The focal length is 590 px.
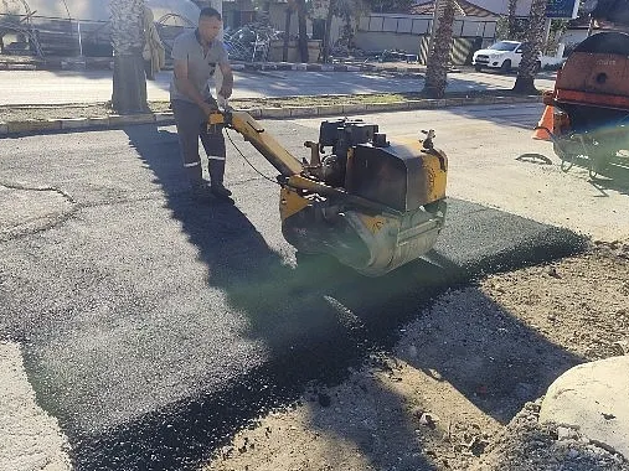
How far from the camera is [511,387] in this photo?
11.2 ft

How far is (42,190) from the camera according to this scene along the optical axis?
5.91m

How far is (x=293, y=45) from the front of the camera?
994 inches

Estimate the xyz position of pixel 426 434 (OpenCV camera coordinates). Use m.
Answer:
(0.55, 0.99, 2.97)

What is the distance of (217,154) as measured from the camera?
6036mm

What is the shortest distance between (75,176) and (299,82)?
12.4m

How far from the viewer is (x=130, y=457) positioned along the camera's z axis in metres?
2.58

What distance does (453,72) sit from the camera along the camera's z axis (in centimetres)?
2727

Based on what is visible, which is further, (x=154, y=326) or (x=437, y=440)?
(x=154, y=326)

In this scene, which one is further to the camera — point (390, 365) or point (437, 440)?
point (390, 365)

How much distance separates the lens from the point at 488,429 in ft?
9.96

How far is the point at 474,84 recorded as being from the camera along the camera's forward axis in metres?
21.3

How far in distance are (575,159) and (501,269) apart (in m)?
4.66

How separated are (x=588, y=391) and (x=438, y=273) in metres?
2.06

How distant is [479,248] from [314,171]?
1.80m

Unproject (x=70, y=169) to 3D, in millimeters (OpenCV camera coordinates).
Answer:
(-2829, -769, 6745)

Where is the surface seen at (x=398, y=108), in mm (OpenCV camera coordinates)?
(1959, -2963, 13913)

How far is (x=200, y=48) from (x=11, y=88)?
880 centimetres

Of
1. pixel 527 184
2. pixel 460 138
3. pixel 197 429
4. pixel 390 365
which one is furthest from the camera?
pixel 460 138

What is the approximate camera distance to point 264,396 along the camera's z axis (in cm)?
312

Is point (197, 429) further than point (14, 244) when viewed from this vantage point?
No

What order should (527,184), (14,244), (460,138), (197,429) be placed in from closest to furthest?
(197,429) < (14,244) < (527,184) < (460,138)

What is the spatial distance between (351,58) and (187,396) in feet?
97.5
